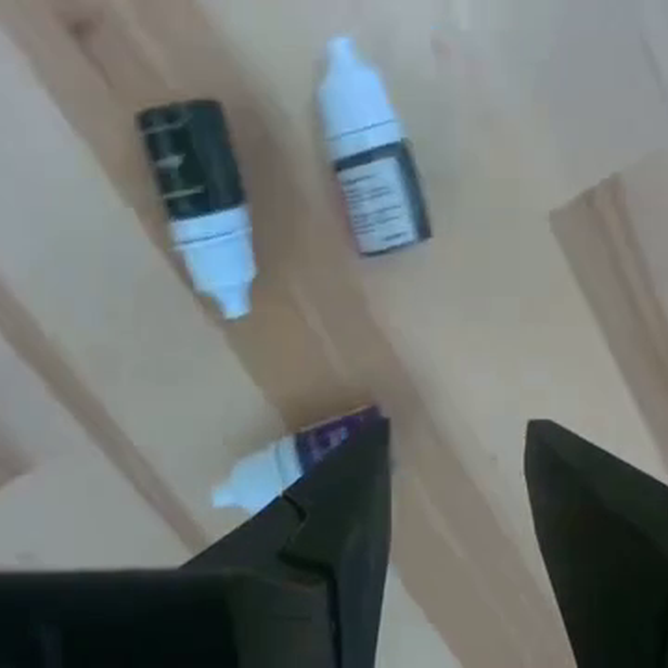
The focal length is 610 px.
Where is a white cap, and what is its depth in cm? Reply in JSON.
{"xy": [353, 95], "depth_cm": 13.2}
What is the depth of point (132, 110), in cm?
13.9
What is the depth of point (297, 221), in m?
0.152
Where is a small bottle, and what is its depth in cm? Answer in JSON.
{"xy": [366, 132], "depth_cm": 13.3}
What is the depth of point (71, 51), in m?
0.133
